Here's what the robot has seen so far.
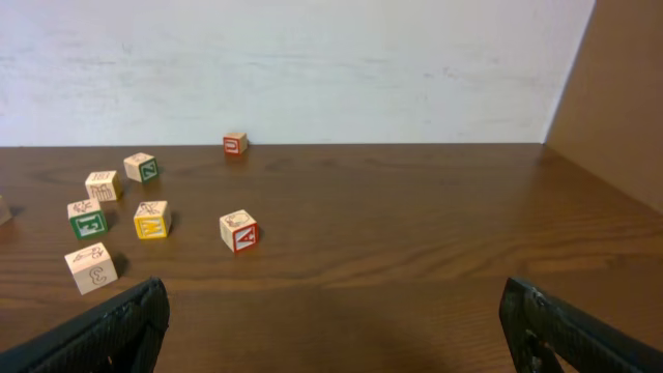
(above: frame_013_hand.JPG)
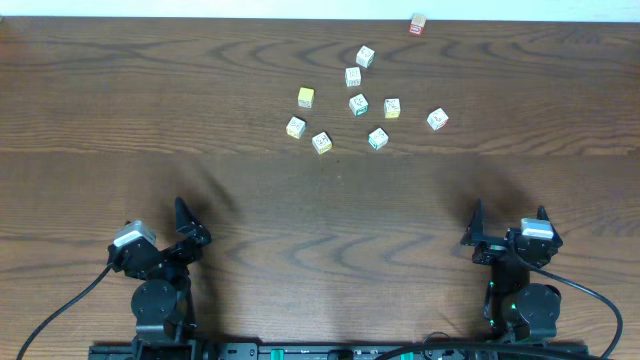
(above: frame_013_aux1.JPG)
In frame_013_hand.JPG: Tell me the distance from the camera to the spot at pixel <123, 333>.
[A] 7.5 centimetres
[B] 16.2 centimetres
[A] 7.5 centimetres
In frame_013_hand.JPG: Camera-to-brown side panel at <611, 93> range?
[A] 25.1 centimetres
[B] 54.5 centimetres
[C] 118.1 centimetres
[B] 54.5 centimetres
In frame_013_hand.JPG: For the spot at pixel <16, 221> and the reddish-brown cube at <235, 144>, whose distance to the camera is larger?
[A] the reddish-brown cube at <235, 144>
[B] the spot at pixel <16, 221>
[A] the reddish-brown cube at <235, 144>
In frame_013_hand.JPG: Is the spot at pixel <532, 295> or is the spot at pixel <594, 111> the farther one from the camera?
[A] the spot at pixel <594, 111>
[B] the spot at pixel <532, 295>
[A] the spot at pixel <594, 111>
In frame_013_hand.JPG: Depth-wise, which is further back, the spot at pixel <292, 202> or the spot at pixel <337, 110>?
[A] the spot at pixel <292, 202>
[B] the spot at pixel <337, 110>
[B] the spot at pixel <337, 110>
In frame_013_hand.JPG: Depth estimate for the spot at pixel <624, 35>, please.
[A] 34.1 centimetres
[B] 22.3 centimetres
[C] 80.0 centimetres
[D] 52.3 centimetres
[D] 52.3 centimetres
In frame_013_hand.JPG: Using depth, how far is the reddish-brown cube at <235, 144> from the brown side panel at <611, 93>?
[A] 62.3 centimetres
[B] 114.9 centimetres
[A] 62.3 centimetres
